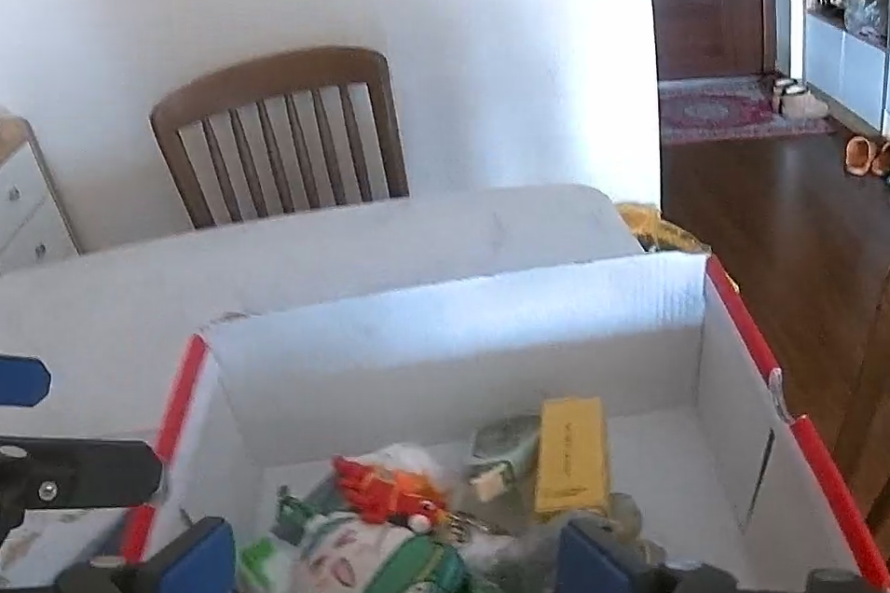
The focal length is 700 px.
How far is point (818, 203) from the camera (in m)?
1.886
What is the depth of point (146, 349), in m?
0.560
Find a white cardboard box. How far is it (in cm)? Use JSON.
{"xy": [738, 488], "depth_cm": 32.0}
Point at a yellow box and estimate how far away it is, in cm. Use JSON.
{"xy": [572, 424], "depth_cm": 31.7}
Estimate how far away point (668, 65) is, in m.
2.625
